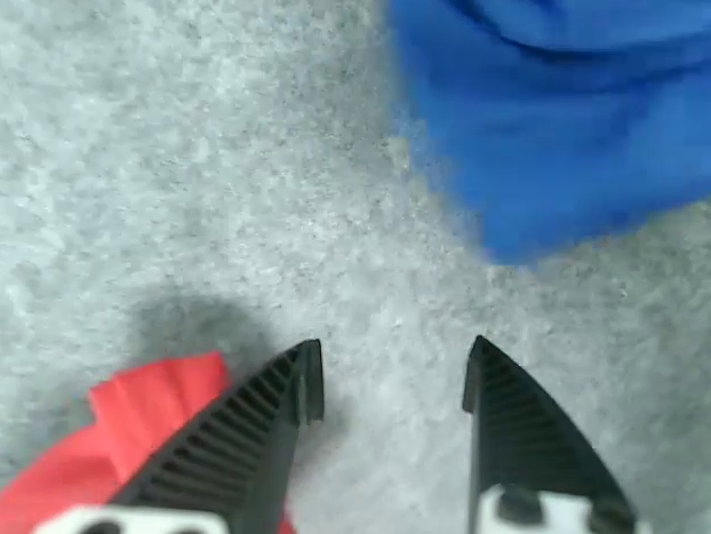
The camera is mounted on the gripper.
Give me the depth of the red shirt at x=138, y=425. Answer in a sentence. The red shirt at x=138, y=425 sits about 16.2cm away.
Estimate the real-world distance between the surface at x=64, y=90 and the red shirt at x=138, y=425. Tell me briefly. Straight line: 11.8cm.
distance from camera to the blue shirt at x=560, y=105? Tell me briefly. Depth: 17.1cm.
